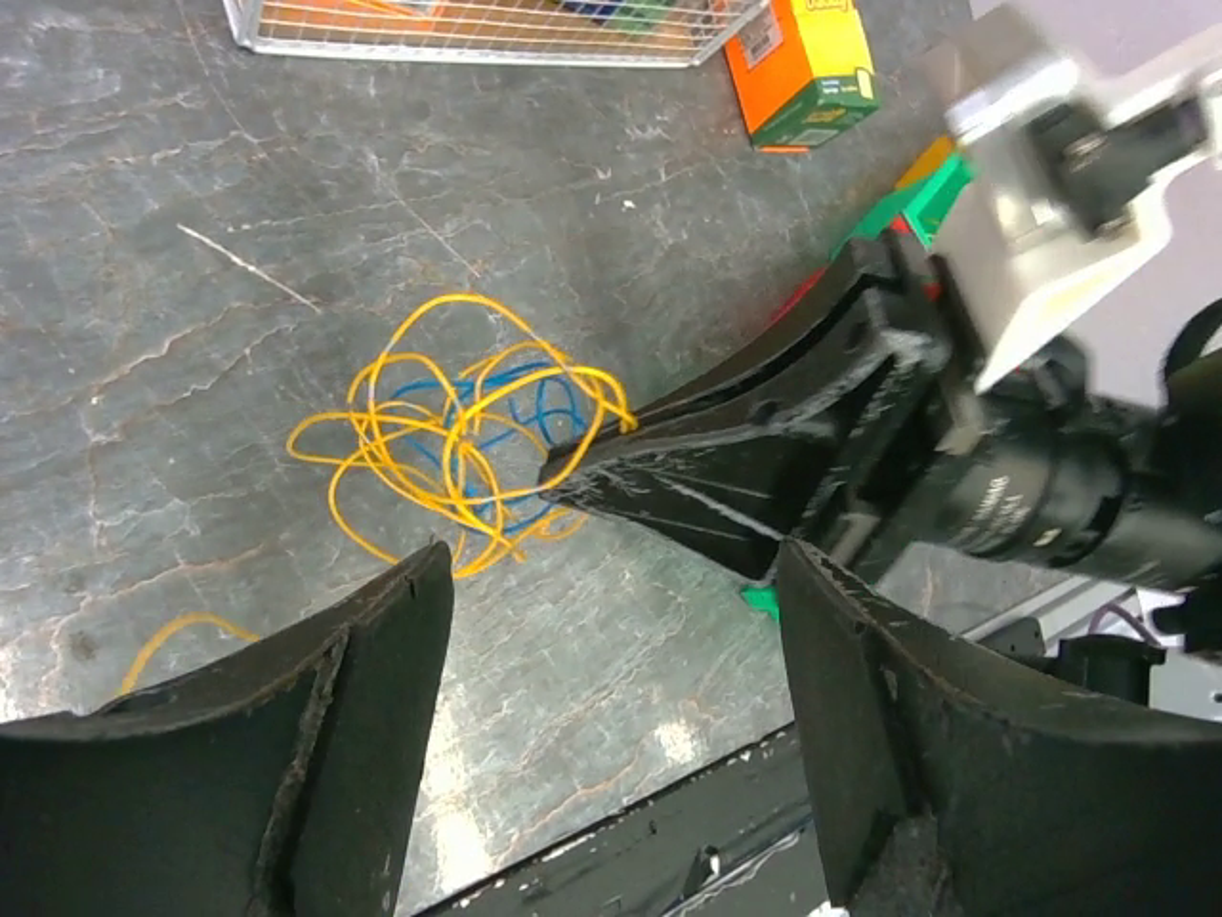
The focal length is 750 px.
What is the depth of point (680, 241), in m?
0.497
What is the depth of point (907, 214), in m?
0.509
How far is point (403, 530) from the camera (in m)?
0.370
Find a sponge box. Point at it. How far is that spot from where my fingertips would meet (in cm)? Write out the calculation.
Where the fingertips would meet: pixel (610, 558), depth ≈ 14.9 cm
Sponge box: pixel (799, 58), depth ≈ 49.6 cm
Ahead = object depth - fingertip depth = 49.6 - 14.9 = 34.7 cm
Right of the fingertips ≈ 12.0 cm
Down from the fingertips ≈ -28.8 cm
Total distance = sqrt(ahead^2 + right^2 + down^2) = sqrt(34.7^2 + 12.0^2 + (-28.8)^2) = 46.7 cm
